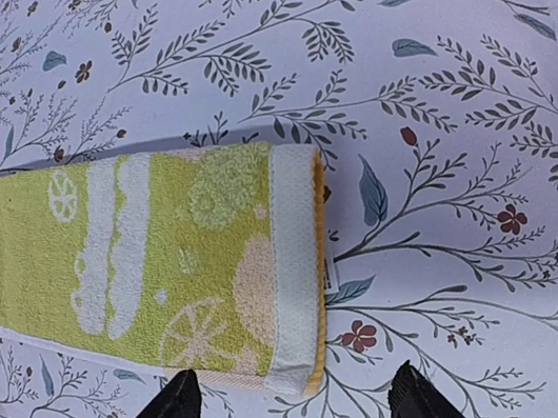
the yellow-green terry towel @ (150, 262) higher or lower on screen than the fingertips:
higher
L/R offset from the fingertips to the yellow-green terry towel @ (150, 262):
left by 7.6cm
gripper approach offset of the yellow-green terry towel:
8.7cm
